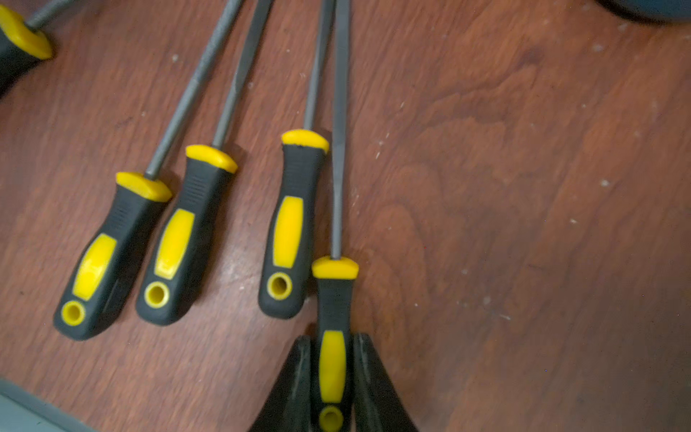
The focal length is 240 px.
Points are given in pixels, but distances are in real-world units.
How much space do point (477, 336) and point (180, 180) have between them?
0.132 metres

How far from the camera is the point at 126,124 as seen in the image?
3.72 inches

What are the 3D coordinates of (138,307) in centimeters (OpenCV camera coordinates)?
(-6.7, 2.9, 8.1)

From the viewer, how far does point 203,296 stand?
0.096 meters

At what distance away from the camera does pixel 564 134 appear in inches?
3.76

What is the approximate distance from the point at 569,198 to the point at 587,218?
0.035 feet

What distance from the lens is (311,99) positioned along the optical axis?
93 mm

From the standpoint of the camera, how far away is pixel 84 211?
9.5cm

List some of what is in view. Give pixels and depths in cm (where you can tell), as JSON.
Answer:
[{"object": "box", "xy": [651, 7]}, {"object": "file", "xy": [334, 295], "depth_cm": 8.6}]

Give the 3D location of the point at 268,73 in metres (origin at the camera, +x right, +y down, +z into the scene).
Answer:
(-0.027, -0.051, 0.094)

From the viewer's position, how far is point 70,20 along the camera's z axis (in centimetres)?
9.3

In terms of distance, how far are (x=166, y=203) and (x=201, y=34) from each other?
2.47 inches

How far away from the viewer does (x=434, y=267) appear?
96 mm

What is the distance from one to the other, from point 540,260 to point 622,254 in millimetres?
33

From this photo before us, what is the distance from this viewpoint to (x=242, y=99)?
9.4cm
